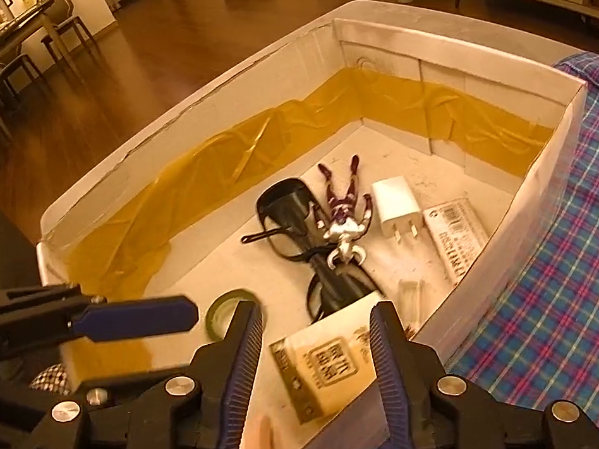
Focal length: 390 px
### Zoomed in at the bottom of this image and scrolling up, which of the white power adapter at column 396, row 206 or the tape roll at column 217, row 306 comes into view first?
the tape roll

### Suppose a tracker confused the two and placed the tape roll at the white power adapter's location. In the image, is its error toward the right or left?
right

### If the white power adapter were stacked directly on top of the tape roll, which way would the white power adapter have to shift sideways in the image: right or left?
left

